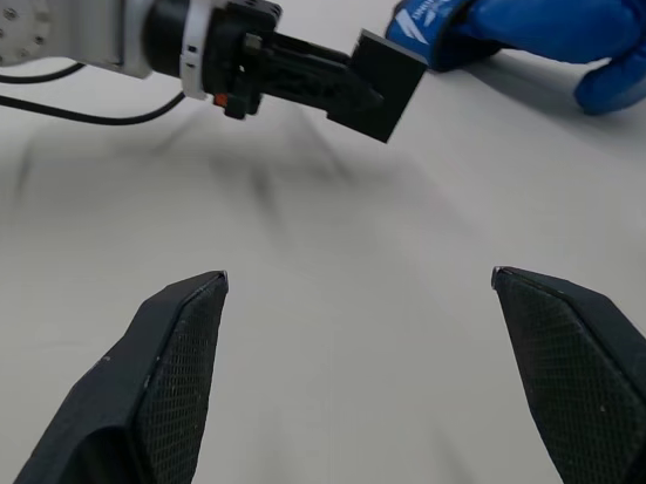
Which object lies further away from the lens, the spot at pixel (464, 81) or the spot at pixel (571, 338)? the spot at pixel (464, 81)
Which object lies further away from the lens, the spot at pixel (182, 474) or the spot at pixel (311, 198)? the spot at pixel (311, 198)
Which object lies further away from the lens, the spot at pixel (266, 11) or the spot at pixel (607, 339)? the spot at pixel (266, 11)
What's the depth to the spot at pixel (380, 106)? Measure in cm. approx. 29.2 cm
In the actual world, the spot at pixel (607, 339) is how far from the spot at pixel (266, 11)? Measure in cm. approx. 25.9 cm
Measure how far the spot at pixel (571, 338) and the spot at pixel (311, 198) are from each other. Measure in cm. approx. 26.0 cm
